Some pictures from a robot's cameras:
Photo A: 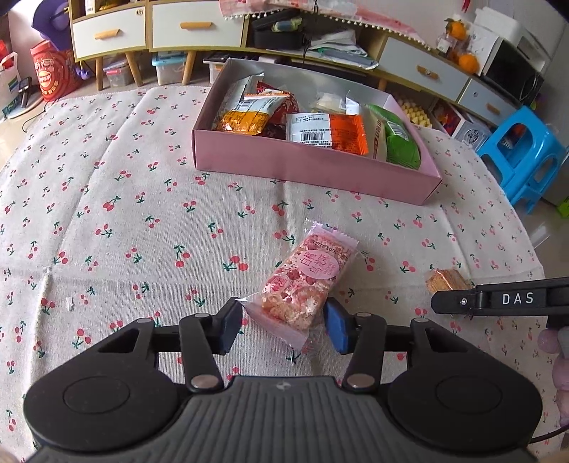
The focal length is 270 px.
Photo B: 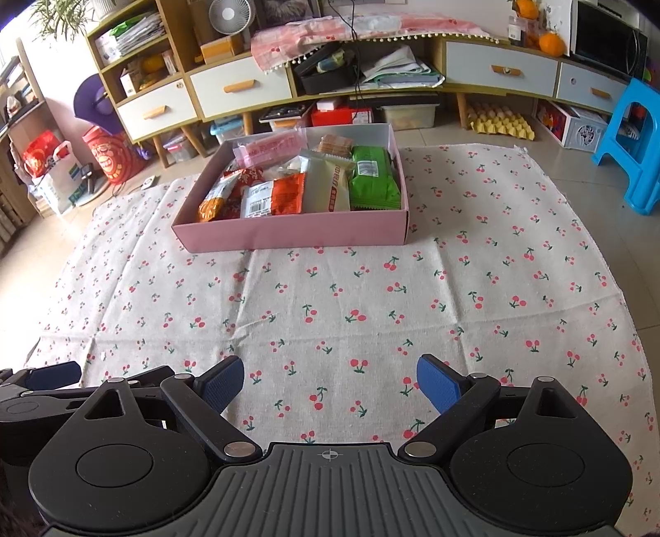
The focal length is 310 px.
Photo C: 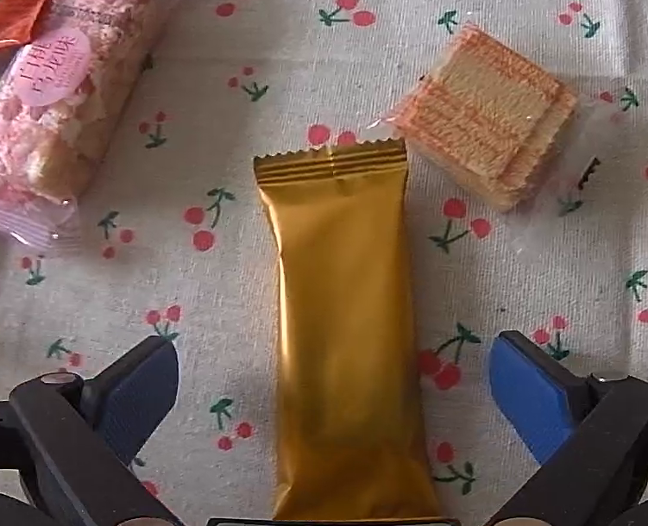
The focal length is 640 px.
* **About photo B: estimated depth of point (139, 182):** 1192 millimetres
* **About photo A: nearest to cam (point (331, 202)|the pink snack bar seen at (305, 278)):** The pink snack bar seen at (305, 278)
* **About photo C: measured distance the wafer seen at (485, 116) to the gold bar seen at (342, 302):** 60 millimetres
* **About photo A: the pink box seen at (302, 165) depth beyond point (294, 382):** 169 millimetres
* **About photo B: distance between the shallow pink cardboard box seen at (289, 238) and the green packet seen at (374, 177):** 107 millimetres
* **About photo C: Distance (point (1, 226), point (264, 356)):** 89 millimetres
